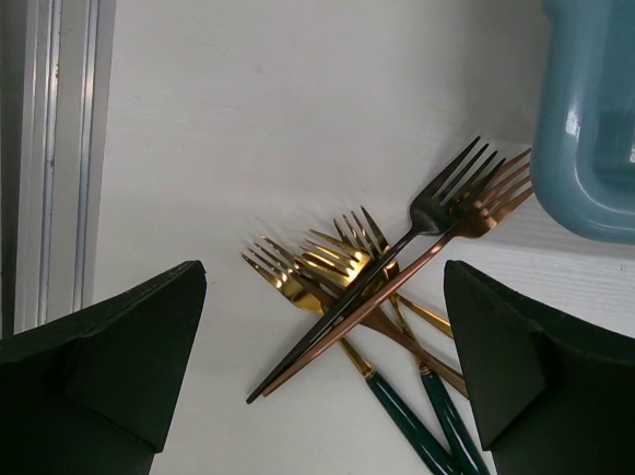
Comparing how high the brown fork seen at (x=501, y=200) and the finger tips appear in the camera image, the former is higher.
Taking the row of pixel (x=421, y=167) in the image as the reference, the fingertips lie below it.
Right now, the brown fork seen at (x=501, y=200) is 14 centimeters from the gripper tips.
